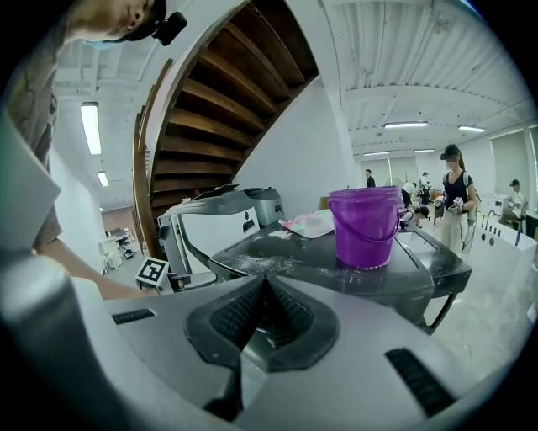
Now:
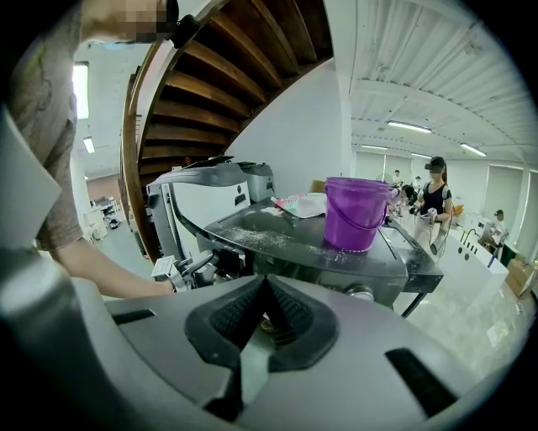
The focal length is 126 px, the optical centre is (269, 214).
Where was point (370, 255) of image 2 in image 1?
[389, 269]
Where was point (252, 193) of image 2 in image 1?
[261, 217]
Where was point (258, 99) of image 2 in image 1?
[257, 127]
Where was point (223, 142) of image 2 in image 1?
[229, 172]
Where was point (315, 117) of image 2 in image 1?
[313, 135]
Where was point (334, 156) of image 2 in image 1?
[338, 170]
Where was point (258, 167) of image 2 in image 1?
[265, 192]
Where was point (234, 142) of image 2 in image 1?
[239, 171]
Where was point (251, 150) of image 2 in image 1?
[257, 176]
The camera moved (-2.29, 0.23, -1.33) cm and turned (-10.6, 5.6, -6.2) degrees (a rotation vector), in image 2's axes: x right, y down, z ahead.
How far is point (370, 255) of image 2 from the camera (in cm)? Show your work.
Match in image 1: (389, 269)
Lens distortion: too large to triangulate
Depth ≈ 24.3 cm
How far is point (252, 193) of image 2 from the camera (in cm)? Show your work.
Match in image 1: (261, 217)
Lens distortion: small
Without the rotation = (261, 217) rotated by (10.6, -5.6, 6.2) degrees = (249, 192)
Disparity in x = 249 − 252 = -3 px, too small to triangulate
Depth ≈ 126.5 cm
